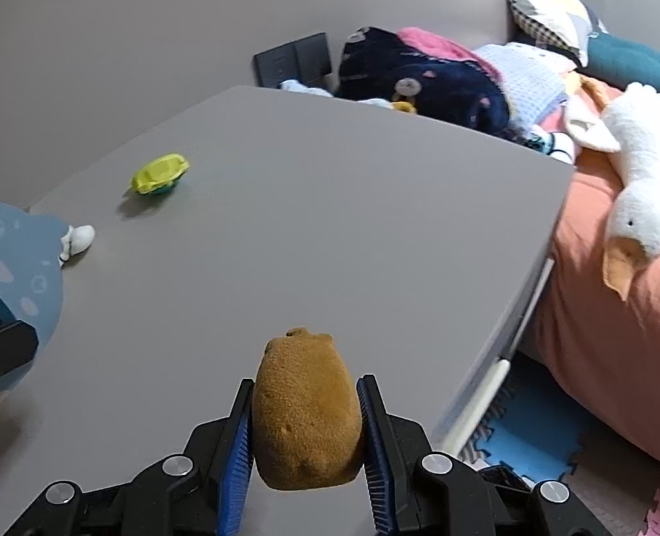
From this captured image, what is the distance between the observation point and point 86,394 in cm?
19.8

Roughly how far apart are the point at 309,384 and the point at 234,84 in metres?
0.585

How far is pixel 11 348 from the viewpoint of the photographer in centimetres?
11.7

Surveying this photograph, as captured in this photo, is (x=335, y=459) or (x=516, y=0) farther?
(x=516, y=0)

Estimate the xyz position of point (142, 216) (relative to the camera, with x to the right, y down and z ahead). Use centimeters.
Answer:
(-16.7, -4.8, 32.5)

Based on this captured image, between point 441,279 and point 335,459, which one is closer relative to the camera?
point 335,459

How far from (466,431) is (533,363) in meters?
0.620

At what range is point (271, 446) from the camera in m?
0.088

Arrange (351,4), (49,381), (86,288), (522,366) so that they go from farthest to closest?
(522,366) > (351,4) > (86,288) > (49,381)

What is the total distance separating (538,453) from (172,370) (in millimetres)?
921

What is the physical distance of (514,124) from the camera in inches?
27.82

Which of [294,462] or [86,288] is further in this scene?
[86,288]

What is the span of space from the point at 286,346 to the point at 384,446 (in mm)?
38

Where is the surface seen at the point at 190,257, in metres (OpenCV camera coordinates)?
(-0.101, -0.008, 0.276)

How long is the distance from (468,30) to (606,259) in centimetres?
93.2

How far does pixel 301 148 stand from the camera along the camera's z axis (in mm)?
375

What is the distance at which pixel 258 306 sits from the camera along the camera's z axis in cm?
23.6

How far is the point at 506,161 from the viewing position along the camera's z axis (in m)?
0.327

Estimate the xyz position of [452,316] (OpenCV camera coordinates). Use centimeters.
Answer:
(6.9, 2.7, 21.6)

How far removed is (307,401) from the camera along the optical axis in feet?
0.300

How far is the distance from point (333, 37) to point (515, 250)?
618 mm

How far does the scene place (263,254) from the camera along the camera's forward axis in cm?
26.9

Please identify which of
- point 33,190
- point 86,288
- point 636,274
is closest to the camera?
point 86,288
